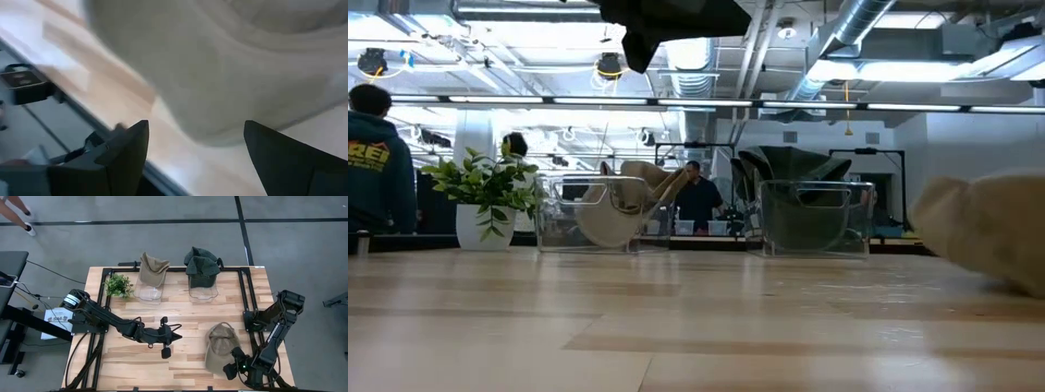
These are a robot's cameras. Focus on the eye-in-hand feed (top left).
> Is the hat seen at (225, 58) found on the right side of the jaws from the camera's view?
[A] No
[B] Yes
[B]
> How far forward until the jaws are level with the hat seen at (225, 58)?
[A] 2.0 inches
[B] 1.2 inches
[A]
